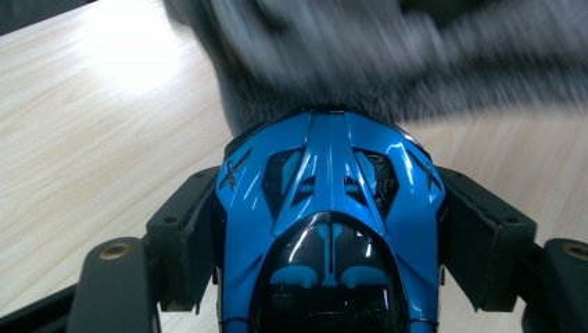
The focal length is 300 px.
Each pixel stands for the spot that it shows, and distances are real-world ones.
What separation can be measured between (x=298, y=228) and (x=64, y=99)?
0.270 metres

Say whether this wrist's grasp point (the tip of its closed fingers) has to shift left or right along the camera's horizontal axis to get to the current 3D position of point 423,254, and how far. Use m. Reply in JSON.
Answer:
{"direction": "right", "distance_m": 0.022}

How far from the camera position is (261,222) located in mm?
74

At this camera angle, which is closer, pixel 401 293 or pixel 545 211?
pixel 401 293

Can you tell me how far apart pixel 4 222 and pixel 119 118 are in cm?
10.1

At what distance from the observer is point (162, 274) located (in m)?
0.067

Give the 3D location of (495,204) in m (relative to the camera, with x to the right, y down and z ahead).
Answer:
(0.050, 0.009, 0.073)

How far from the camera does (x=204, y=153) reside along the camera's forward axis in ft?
0.771

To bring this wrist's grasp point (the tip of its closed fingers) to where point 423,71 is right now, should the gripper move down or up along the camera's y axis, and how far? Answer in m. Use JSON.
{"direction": "up", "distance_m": 0.037}

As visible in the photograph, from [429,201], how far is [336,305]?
34 millimetres

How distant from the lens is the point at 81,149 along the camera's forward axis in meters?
0.226

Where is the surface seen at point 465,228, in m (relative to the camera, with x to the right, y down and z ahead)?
(0.042, 0.015, 0.074)

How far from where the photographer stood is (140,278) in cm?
5.6

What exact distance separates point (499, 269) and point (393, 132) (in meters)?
0.040

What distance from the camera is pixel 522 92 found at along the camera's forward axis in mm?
91

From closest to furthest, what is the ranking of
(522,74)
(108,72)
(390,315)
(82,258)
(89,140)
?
(390,315) → (522,74) → (82,258) → (89,140) → (108,72)

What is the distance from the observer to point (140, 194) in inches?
8.36

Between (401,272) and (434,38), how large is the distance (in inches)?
2.67

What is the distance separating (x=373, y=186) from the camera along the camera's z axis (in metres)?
0.075

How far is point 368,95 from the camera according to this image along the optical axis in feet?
0.320

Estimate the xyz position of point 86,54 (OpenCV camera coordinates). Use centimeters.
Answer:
(-19.2, -10.4, 27.6)

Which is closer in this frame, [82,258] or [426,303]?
[426,303]

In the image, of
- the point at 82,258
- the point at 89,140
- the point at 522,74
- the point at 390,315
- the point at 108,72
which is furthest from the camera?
the point at 108,72

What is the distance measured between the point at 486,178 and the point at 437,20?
208mm

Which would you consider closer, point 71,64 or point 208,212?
point 208,212

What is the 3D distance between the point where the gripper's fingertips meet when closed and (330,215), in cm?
4.3

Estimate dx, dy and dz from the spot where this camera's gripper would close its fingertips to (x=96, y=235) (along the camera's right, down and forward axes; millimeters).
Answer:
(-139, 37, 81)
